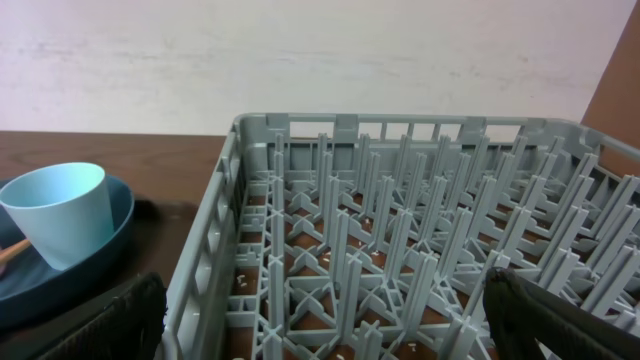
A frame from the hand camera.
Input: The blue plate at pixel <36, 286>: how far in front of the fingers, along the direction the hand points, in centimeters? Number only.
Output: 10.7
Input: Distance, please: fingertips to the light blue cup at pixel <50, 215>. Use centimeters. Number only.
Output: 27.3
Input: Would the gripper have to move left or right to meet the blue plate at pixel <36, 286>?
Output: left
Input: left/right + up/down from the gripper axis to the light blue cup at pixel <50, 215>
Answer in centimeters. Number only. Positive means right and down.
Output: (-21.7, 6.4)
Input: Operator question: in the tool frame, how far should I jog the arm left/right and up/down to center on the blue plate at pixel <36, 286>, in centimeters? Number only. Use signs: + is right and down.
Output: (-20.5, 9.8)
